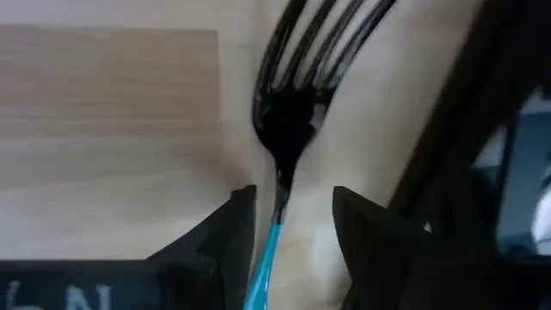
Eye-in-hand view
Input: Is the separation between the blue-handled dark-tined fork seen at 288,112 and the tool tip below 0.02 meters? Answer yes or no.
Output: no
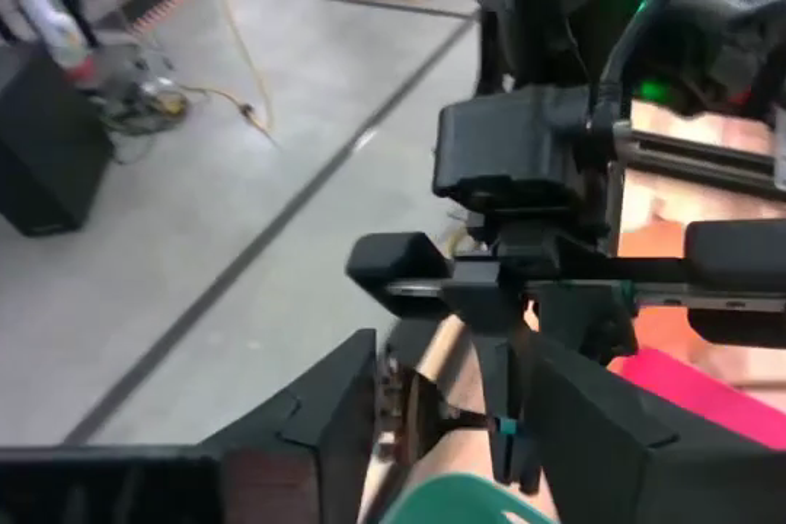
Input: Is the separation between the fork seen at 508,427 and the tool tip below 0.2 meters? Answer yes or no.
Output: yes
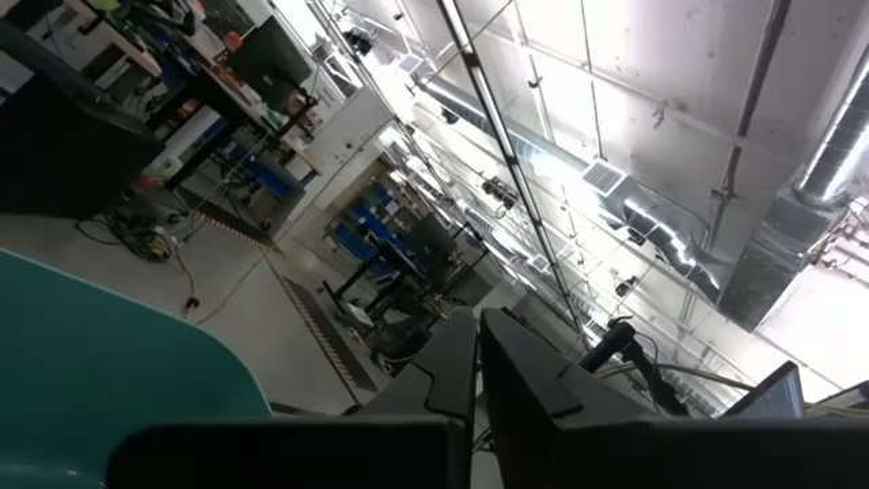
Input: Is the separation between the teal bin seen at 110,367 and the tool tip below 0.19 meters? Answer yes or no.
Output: no
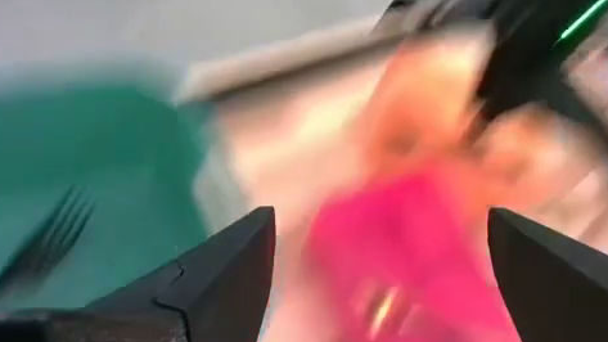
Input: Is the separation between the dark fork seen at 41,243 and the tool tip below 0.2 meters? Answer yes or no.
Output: no
